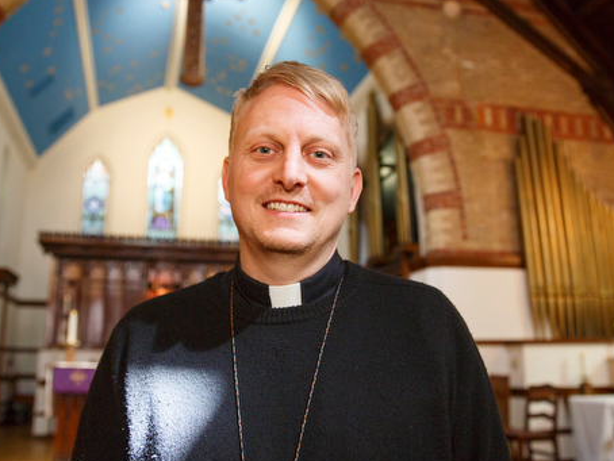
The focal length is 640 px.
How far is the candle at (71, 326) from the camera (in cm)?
664.5
